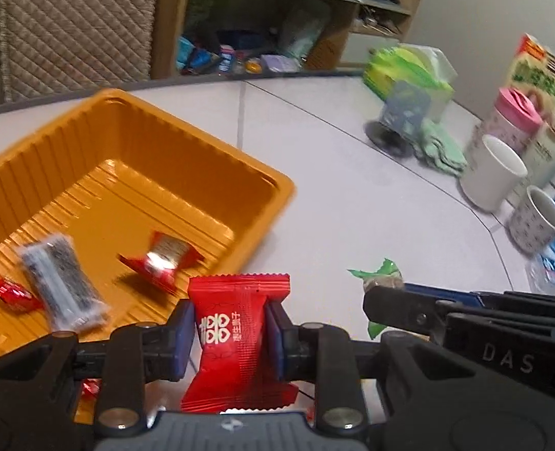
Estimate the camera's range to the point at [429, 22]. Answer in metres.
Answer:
1.190 metres
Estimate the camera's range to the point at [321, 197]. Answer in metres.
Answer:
0.432 metres
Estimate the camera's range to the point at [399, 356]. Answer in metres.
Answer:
0.084 metres
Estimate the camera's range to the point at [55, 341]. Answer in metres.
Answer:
0.083 metres
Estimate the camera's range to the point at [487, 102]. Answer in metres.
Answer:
1.132 metres
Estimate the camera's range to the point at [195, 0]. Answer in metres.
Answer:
1.151 metres
